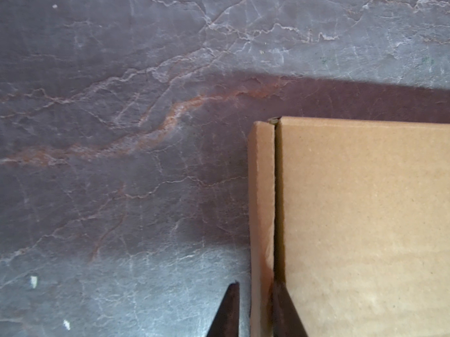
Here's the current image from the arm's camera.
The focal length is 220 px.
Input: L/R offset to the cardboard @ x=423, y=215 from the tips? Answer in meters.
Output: 0.089m right.
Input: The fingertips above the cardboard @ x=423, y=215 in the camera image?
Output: No.
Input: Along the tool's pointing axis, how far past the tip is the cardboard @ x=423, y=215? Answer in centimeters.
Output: 3.0cm.
